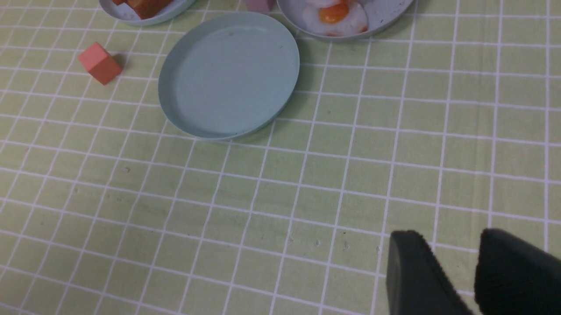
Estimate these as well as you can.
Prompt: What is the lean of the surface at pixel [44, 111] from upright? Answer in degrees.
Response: ~90°.

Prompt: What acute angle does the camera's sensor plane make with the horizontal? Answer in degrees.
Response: ~27°.

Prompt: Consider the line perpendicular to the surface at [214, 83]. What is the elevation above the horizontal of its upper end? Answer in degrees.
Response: ~90°.

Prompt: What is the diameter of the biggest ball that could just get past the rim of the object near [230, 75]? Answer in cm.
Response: ~17 centimeters.

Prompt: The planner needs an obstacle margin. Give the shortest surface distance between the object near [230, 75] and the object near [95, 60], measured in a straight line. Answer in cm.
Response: ~7 centimeters.

